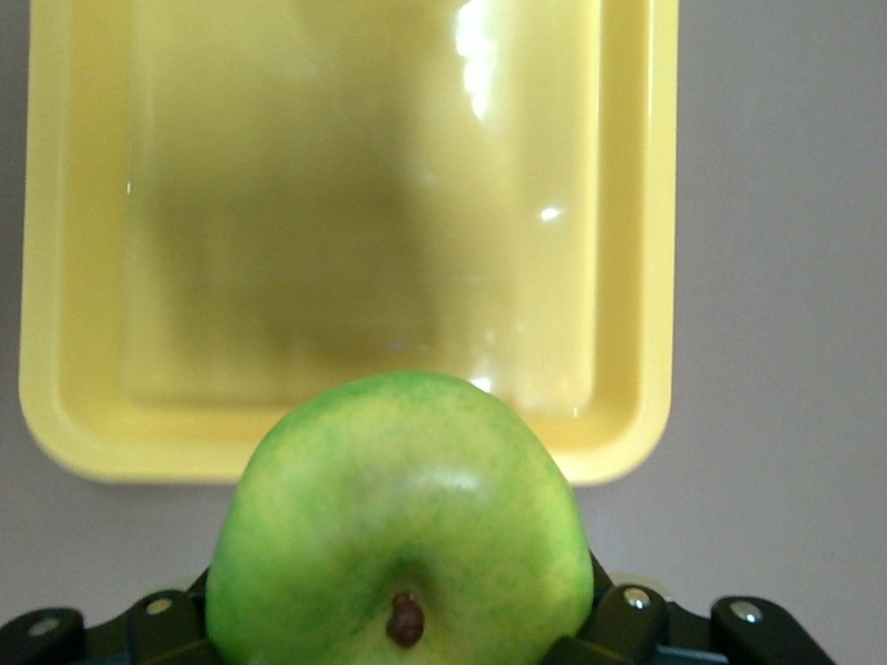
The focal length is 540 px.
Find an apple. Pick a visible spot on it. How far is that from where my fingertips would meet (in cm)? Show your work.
Where the fingertips would meet: pixel (411, 529), depth ~ 16.4 cm
Apple: pixel (402, 527), depth ~ 9.4 cm
Forward = object depth - fingertip depth = 9.4 - 16.4 = -7.0 cm
Right of the fingertips ~ 0.3 cm
Down from the fingertips ~ -2.6 cm
Total distance = sqrt(forward**2 + right**2 + down**2) = sqrt((-7.0)**2 + 0.3**2 + (-2.6)**2) = 7.5 cm
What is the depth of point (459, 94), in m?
0.245
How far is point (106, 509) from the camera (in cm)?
23.5
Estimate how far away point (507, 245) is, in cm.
24.5
